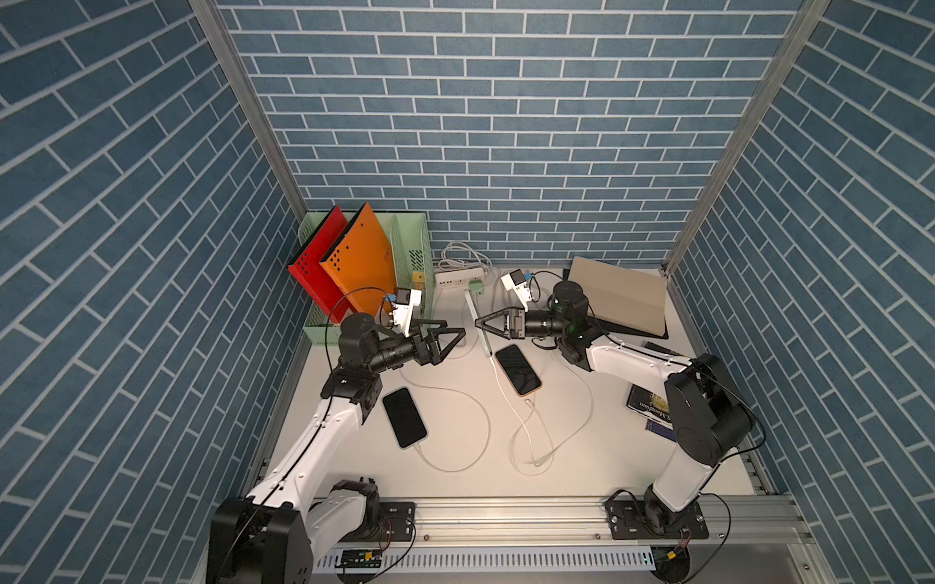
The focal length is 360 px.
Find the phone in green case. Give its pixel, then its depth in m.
(404, 420), 0.871 m
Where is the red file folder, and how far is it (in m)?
(307, 269), 0.843 m
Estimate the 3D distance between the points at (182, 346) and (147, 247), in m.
0.186
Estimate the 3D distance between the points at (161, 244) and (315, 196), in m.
0.487
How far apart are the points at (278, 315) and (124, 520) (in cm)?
52.2
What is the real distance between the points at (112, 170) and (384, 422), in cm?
69.2
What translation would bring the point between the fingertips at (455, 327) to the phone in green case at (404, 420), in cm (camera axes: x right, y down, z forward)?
-13.3, 23.7, 13.4
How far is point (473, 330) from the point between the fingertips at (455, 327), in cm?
3.9
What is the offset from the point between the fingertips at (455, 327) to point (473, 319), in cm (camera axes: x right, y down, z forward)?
3.7, -1.6, -0.1
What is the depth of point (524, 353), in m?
1.012
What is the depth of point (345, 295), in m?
0.890
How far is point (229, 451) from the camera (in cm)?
78.4
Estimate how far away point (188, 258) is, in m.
0.675
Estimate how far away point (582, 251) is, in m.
1.218
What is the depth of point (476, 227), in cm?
115.1
